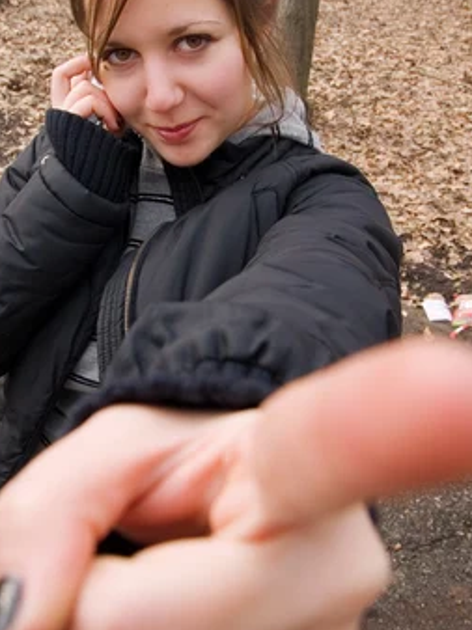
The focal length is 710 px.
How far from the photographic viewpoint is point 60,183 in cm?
137

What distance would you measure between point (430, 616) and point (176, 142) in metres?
1.98

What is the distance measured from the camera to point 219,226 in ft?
4.26

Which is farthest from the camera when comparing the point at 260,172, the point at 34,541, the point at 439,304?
the point at 439,304

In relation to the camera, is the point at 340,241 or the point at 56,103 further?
the point at 56,103

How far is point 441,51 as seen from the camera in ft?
30.5

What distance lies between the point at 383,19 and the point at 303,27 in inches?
241

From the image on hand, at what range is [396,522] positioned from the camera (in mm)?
2864

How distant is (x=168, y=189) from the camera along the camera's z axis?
57.9 inches

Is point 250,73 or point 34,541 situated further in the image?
point 250,73

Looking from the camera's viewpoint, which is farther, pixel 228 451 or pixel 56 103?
pixel 56 103

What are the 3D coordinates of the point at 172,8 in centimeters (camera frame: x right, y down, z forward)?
(-12, -56, 125)

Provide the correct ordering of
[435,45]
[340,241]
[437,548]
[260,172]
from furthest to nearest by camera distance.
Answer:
1. [435,45]
2. [437,548]
3. [260,172]
4. [340,241]

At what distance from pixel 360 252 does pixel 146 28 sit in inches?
22.4

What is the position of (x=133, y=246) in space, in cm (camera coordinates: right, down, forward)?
(-21, -14, 145)

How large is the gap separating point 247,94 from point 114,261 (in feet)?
1.42

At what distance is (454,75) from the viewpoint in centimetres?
829

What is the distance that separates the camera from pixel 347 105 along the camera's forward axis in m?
7.20

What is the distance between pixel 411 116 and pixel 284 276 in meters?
6.49

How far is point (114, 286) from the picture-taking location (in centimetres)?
136

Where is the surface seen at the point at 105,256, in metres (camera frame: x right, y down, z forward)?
(-0.27, -0.12, 1.44)

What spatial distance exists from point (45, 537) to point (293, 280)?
536 millimetres

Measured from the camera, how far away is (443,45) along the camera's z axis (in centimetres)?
956
